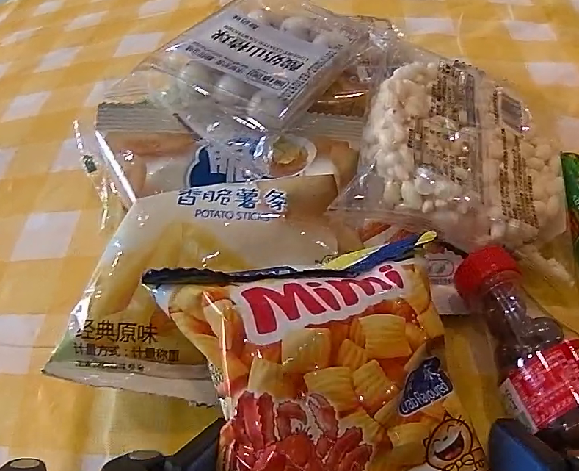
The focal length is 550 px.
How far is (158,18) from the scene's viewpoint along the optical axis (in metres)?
0.365

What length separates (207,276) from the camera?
135mm

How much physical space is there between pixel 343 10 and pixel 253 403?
0.296m

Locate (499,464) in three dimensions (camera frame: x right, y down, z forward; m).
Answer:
(0.050, 0.055, 0.116)

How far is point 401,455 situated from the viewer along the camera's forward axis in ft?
0.398

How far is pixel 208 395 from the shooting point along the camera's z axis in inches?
6.07

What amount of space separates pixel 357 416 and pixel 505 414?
6.0 cm

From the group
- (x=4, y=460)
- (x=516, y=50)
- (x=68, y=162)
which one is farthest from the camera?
(x=516, y=50)

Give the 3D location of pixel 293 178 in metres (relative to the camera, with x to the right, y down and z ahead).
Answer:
(0.001, -0.018, 0.174)

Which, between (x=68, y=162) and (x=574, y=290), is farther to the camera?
(x=68, y=162)

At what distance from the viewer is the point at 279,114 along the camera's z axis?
0.187 meters

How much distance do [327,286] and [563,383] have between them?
67 millimetres

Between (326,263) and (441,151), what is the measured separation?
58mm

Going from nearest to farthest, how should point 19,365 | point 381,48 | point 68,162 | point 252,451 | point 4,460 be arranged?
point 252,451
point 4,460
point 19,365
point 381,48
point 68,162

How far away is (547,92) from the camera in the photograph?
0.266m

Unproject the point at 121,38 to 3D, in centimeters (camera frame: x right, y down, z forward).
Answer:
(-11.9, -13.7, 35.1)

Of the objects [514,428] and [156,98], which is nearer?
[514,428]

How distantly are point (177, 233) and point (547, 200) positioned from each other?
12.5cm

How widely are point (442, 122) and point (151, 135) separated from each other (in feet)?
0.333

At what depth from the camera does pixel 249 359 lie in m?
0.119

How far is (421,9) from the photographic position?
33.8cm

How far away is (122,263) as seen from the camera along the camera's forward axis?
158mm

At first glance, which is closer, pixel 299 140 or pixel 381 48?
pixel 299 140
